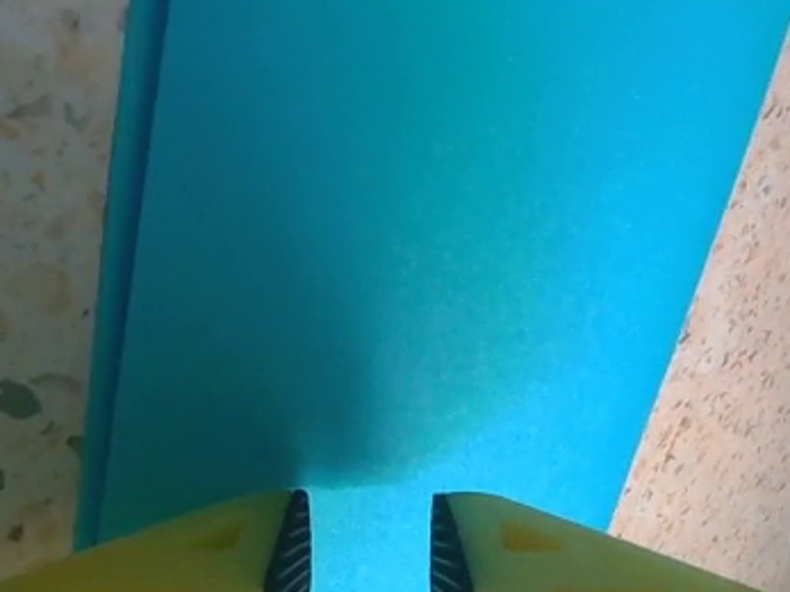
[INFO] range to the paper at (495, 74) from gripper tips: 0.051 meters.
